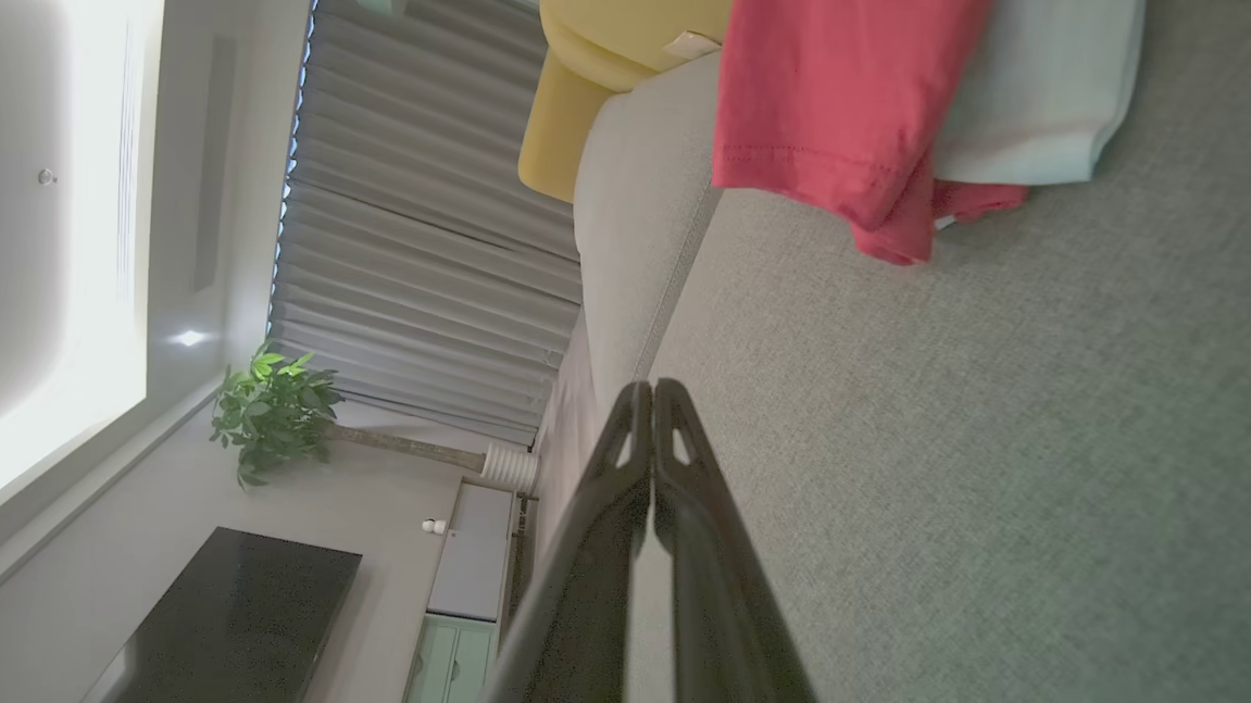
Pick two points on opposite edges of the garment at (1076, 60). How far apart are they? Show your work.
Physical size ≈ 3.9 cm
Endpoints: (988, 25), (1132, 83)
Apparent size = √((1132 − 988)² + (83 − 25)²) = 155 px
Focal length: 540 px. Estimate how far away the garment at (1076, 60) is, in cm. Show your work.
Distance = focal length × physical size ÷ apparent size = 540 × 3.9 ÷ 155 = 13.6 cm
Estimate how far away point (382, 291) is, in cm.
382.1
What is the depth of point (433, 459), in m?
3.605
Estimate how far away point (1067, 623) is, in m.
0.118
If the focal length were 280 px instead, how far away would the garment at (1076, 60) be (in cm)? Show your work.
Distance = focal length × physical size ÷ apparent size = 280 × 3.9 ÷ 155 = 7.0 cm
